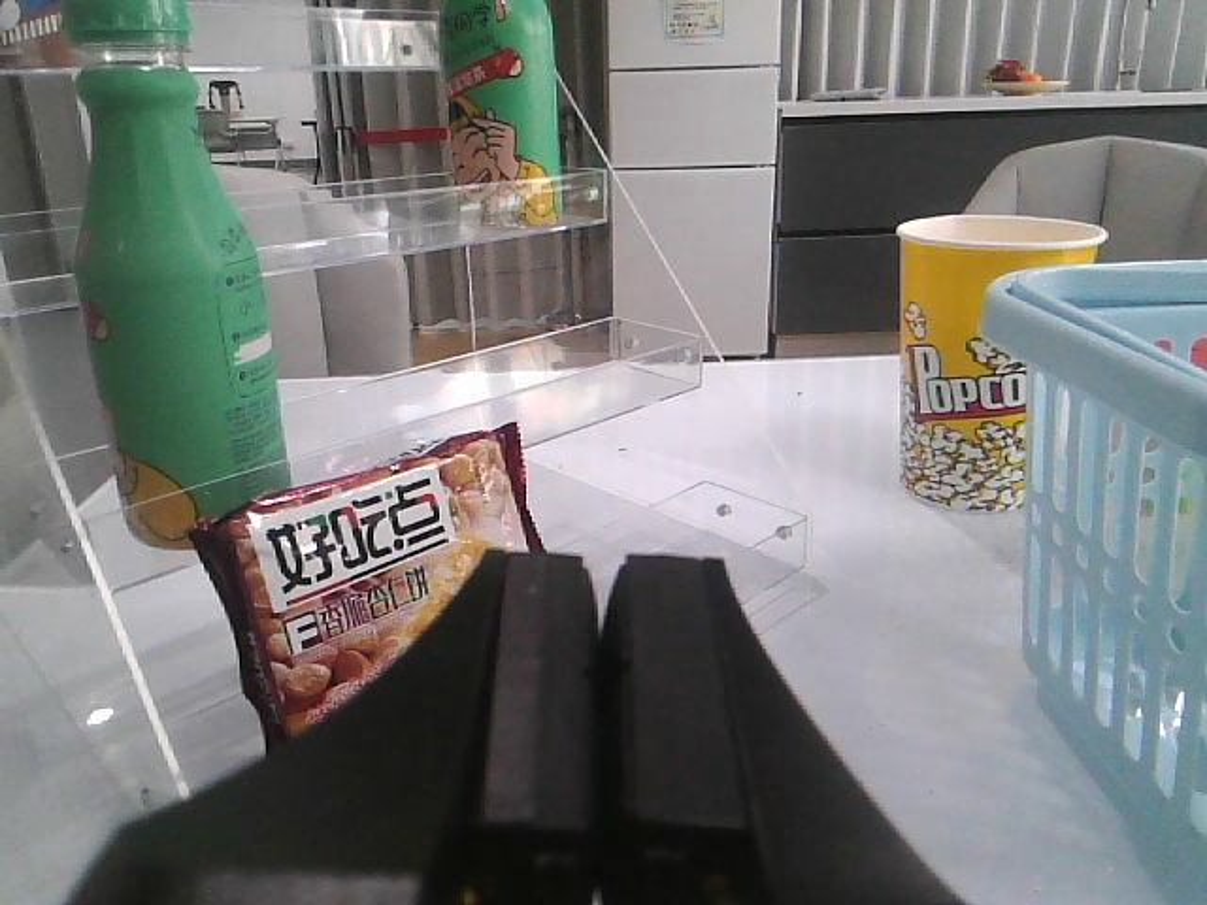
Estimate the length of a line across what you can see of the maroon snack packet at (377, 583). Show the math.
Actual size ≈ 12.9 cm
Edge pixels: (234, 632), (534, 530)
Apparent size = √((534 - 234)² + (632 - 530)²) = 317 px
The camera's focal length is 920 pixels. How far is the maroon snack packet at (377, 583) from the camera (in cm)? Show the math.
Distance from the camera = focal length × actual size / apparent size = 920 × 12.9 / 317 = 37.4 cm
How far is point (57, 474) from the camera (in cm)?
32.0
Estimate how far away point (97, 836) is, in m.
0.358
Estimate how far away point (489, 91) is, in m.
0.506
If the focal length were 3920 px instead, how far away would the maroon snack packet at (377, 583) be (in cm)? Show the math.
Distance from the camera = focal length × actual size / apparent size = 3920 × 12.9 / 317 = 159.5 cm
